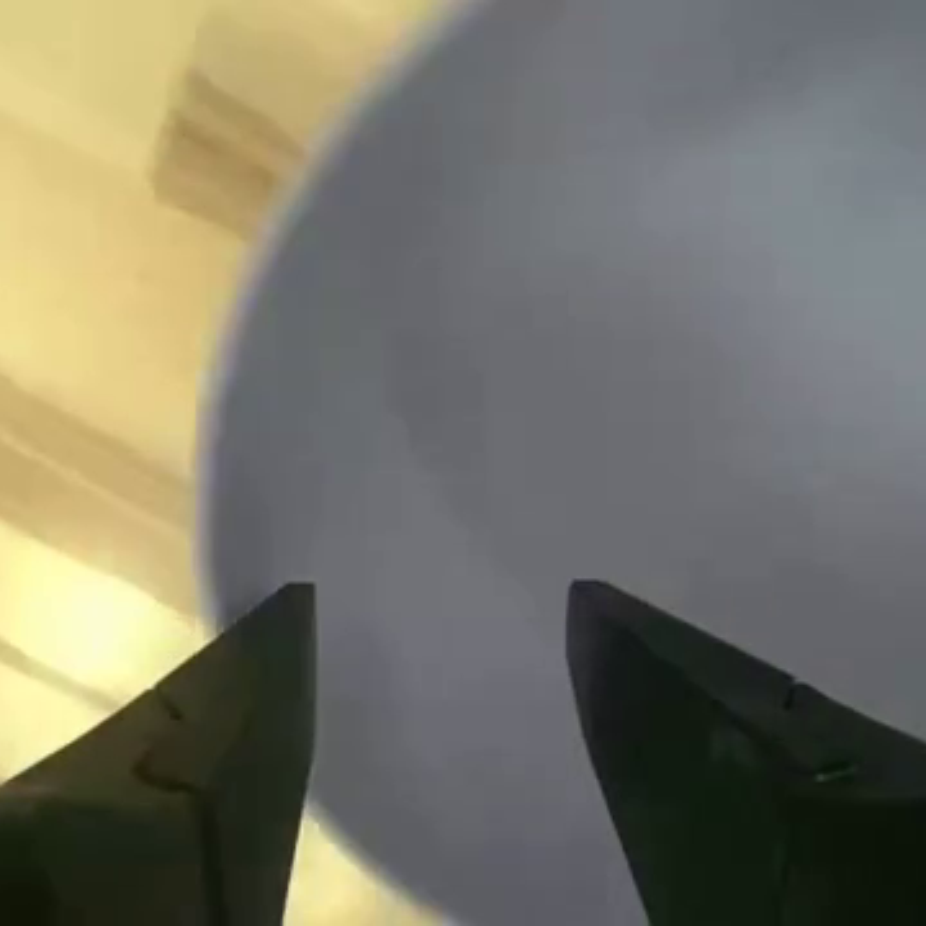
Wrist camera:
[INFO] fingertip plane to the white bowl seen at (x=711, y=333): 53 mm
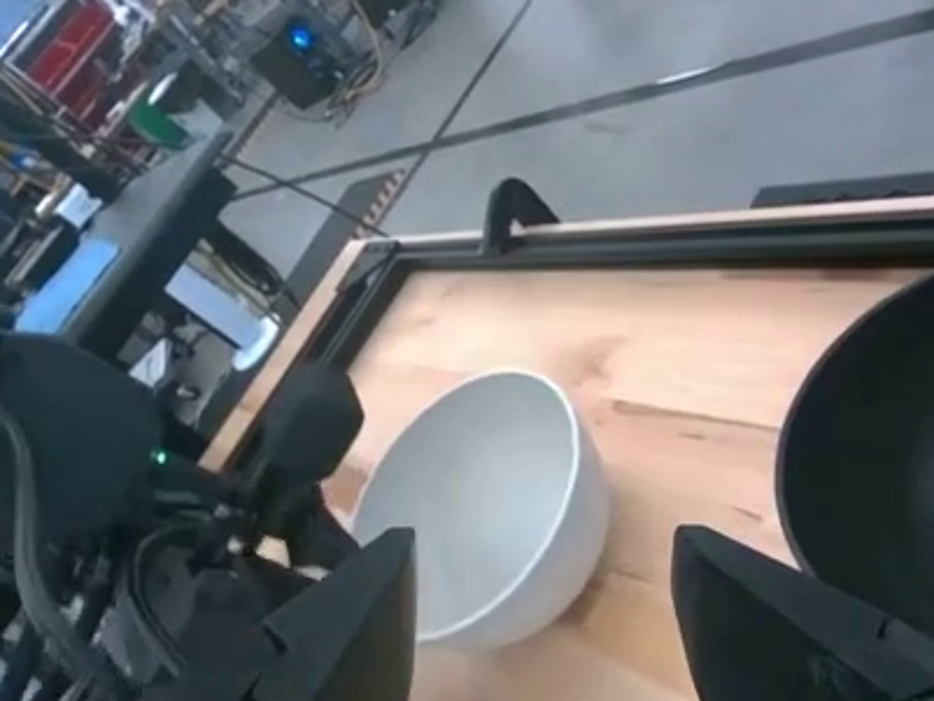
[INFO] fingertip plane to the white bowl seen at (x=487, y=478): 302 mm
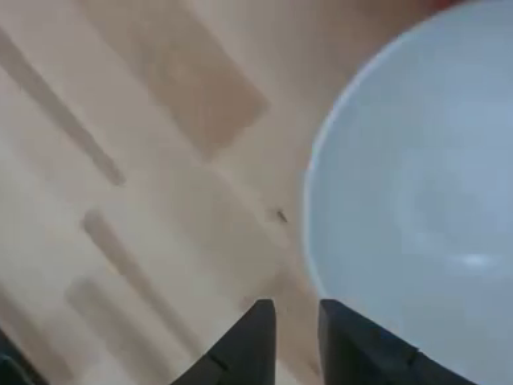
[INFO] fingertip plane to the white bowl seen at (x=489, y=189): 114 mm
